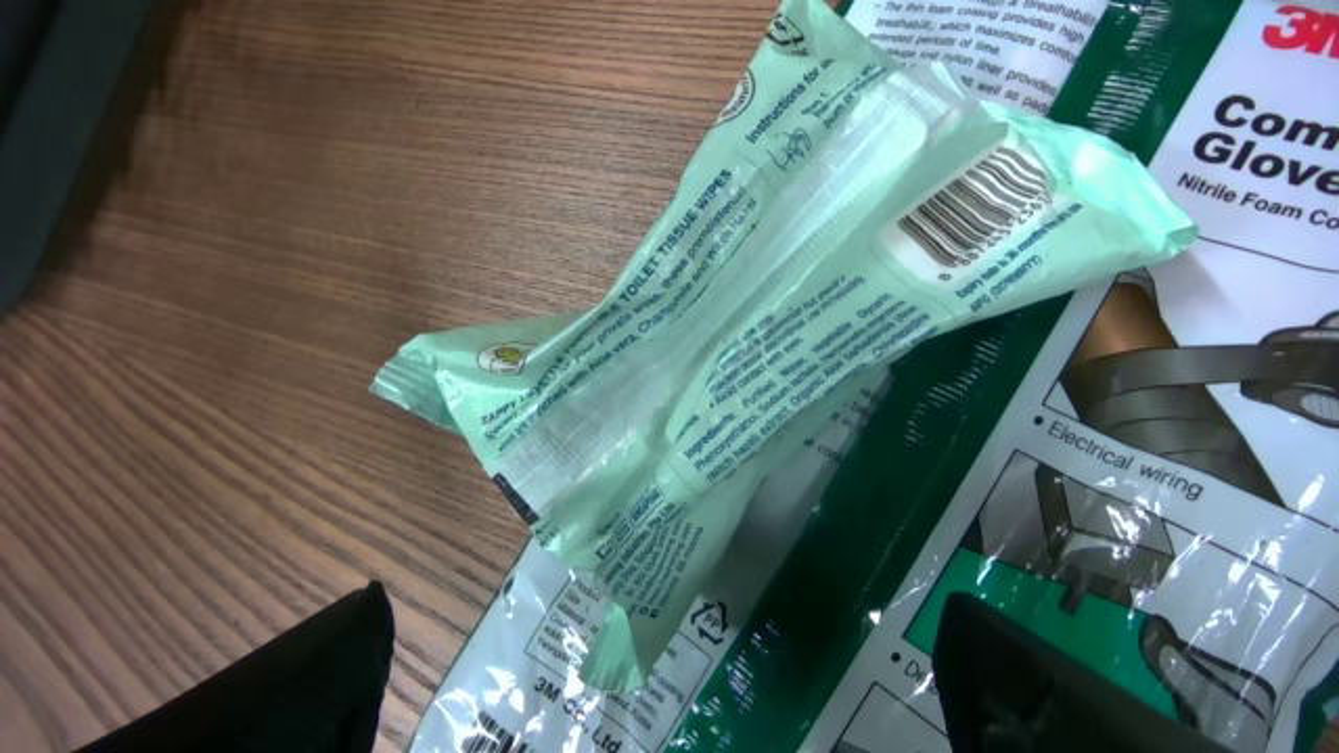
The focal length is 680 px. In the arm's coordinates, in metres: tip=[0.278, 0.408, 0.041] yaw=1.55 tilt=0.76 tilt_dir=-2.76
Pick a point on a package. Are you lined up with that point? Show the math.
Package: at (992, 440)
Spot straight below the gripper: (733, 605)
Error right in the picture ≈ 0.048 m
Error up in the picture ≈ 0.029 m
Picture right, in the arm's axes = (cos(yaw), sin(yaw)) = (cos(1.55), sin(1.55)) = (0.021, 1.000)
Picture up, in the arm's axes = (-sin(yaw), cos(yaw)) = (-1.000, 0.021)
Move = error right * picture right + error up * picture up = 0.048 * (0.021, 1.000) + 0.029 * (-1.000, 0.021) = (-0.028, 0.049) m
New position = tip + move = (0.278, 0.408) + (-0.028, 0.049) = (0.250, 0.457) m
Length of the move = sqrt((-0.028)^2 + 0.049^2) = 0.056 m
Lined up (within 0.02 m)? 0.056 >= 0.02, so no
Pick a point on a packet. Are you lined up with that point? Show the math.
Packet: at (917, 216)
Spot straight below the gripper: (733, 605)
Error right in the picture ≈ 0.040 m
Error up in the picture ≈ 0.062 m
Picture right, in the arm's axes = (cos(yaw), sin(yaw)) = (cos(1.55), sin(1.55)) = (0.021, 1.000)
Picture up, in the arm's axes = (-sin(yaw), cos(yaw)) = (-1.000, 0.021)
Move = error right * picture right + error up * picture up = 0.040 * (0.021, 1.000) + 0.062 * (-1.000, 0.021) = (-0.061, 0.041) m
New position = tip + move = (0.278, 0.408) + (-0.061, 0.041) = (0.217, 0.449) m
Length of the move = sqrt((-0.061)^2 + 0.041^2) = 0.073 m
Lined up (within 0.02 m)? 0.073 >= 0.02, so no
